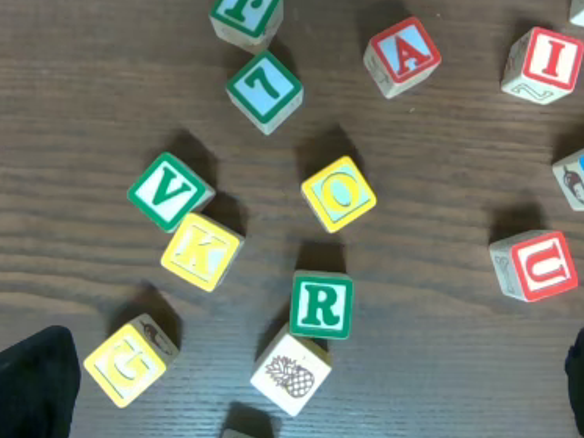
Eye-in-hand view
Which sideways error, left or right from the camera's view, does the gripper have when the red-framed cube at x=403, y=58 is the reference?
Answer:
left
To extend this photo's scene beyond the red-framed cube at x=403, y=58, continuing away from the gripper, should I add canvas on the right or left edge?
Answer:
right
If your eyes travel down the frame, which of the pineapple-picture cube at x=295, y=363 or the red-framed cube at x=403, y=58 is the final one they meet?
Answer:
the pineapple-picture cube
